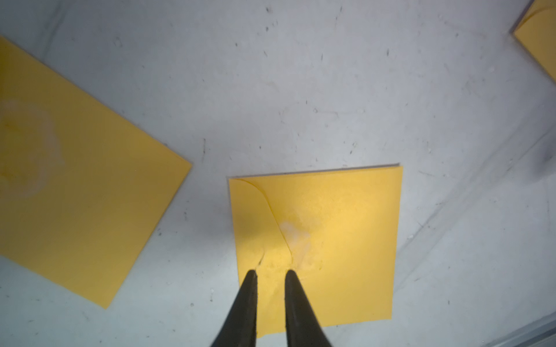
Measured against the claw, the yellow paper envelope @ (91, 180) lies left.
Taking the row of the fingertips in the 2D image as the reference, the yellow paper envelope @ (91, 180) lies above it.
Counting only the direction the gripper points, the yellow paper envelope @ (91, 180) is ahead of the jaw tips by 4 cm.
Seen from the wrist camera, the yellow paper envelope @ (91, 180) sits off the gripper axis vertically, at 3 cm up.
